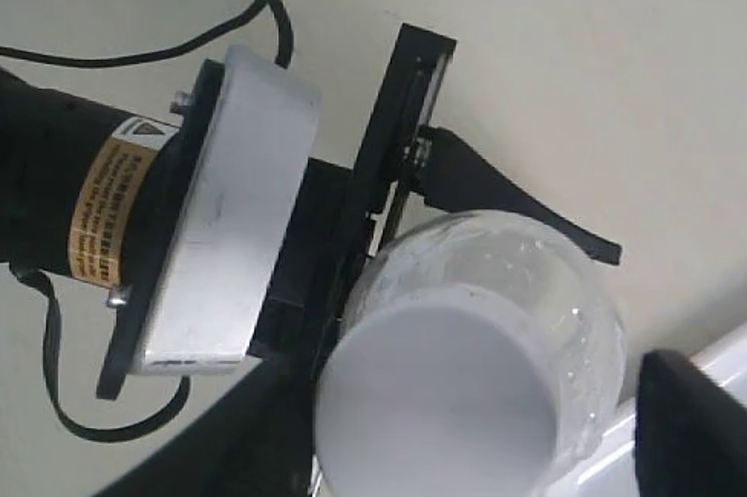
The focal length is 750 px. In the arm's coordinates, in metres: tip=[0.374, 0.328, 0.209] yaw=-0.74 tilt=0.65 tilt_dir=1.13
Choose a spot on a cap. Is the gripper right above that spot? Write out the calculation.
Cap: at (437, 425)
Going straight down, the gripper lands at: (478, 408)
Gap right in the picture ≈ -0.001 m
Gap up in the picture ≈ -0.001 m
Picture right, in the arm's axes = (cos(yaw), sin(yaw)) = (cos(-0.74), sin(-0.74)) = (0.738, -0.674)
Picture up, in the arm's axes = (-sin(yaw), cos(yaw)) = (0.674, 0.738)
Move = gap right * picture right + gap up * picture up = -0.001 * (0.738, -0.674) + (-0.001) * (0.674, 0.738) = (-0.001, 0.000) m
Target = tip + move = (0.374, 0.328) + (-0.001, 0.000) = (0.373, 0.328) m
Distance to move = sqrt((-0.001)^2 + 0.000^2) = 0.001 m
Lined up (within 0.02 m)? 0.001 < 0.02, so yes
